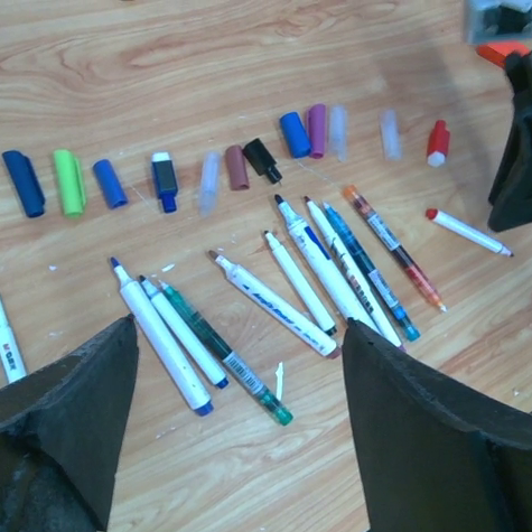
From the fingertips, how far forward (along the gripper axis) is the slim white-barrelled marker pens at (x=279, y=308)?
10.5 centimeters
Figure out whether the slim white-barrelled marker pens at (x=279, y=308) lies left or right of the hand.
Right
